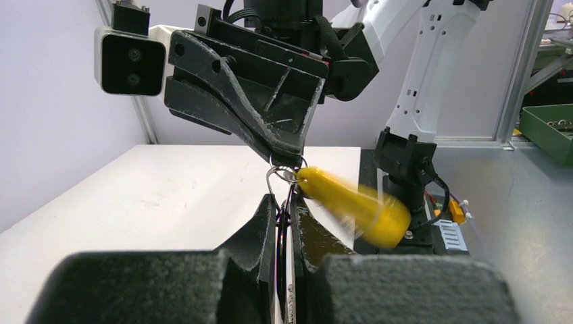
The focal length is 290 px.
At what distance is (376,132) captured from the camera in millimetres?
793

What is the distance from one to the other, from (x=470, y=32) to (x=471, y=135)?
0.246 meters

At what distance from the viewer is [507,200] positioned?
528mm

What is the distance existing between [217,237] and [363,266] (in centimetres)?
51.4

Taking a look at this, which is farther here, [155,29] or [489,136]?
[489,136]

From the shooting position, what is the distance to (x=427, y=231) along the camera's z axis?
0.467 metres

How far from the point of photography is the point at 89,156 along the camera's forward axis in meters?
0.775

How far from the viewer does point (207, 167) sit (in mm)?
747

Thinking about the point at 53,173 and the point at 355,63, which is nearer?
the point at 355,63

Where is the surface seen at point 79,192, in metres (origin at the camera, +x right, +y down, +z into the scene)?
(-0.512, 0.066, 0.705)

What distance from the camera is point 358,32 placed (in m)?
0.276

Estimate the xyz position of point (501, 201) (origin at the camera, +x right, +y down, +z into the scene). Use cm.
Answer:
(38.3, 6.6, 52.5)

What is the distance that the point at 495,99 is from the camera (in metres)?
0.686

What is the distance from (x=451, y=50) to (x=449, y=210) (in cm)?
27.3

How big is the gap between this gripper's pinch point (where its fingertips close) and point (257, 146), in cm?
3.2

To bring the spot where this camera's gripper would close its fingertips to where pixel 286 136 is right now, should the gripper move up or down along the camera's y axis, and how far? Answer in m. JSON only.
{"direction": "up", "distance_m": 0.032}

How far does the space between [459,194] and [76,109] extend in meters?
0.905

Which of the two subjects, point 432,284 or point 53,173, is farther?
point 53,173

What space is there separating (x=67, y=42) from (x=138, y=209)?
45.8 cm

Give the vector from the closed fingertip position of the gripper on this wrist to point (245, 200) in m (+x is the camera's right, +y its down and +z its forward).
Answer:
(-0.089, 0.055, 0.452)

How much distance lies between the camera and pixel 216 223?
0.550 meters

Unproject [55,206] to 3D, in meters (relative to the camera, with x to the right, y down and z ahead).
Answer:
(-0.538, 0.095, 0.664)

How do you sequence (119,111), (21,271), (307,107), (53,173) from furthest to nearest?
(119,111) → (53,173) → (21,271) → (307,107)

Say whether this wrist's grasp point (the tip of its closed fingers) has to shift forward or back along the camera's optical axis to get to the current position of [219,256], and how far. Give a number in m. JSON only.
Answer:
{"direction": "back", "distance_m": 0.115}

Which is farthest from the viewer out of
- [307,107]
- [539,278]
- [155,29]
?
[539,278]

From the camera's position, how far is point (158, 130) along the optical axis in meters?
0.953

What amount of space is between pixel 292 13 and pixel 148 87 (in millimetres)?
134
